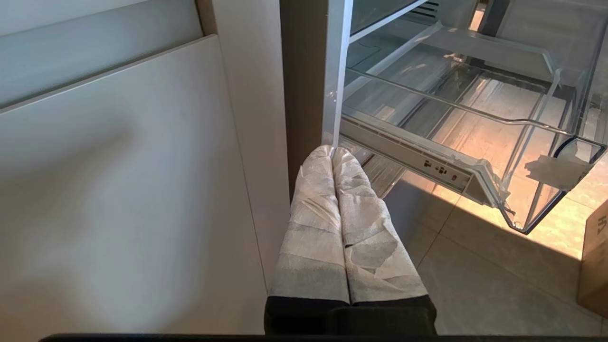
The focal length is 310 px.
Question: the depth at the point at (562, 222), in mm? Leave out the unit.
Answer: 1258

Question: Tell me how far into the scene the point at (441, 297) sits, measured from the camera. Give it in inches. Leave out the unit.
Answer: 41.3

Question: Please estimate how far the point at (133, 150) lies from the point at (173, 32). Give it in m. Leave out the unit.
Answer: 0.073

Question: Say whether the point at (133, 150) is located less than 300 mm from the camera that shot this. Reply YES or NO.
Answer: YES

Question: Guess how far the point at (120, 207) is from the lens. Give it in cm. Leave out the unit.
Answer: 19.4

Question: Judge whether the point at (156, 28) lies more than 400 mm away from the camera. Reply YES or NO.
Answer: NO

